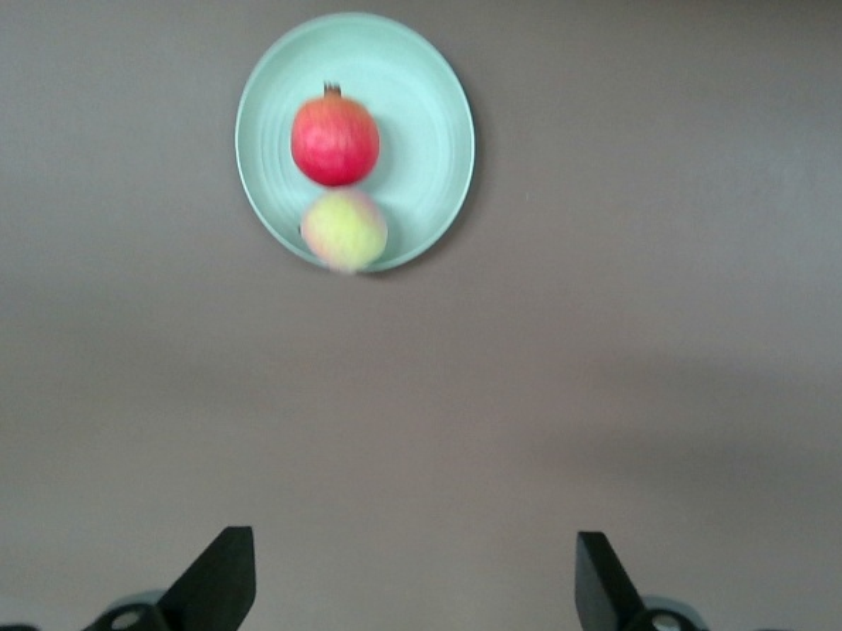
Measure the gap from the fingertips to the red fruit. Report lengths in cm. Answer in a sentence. Distance is 40.2 cm.
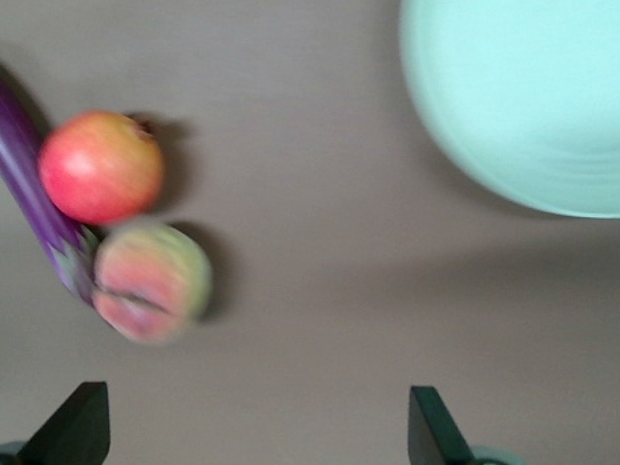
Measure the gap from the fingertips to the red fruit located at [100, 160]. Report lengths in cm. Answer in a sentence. Distance is 22.7 cm.
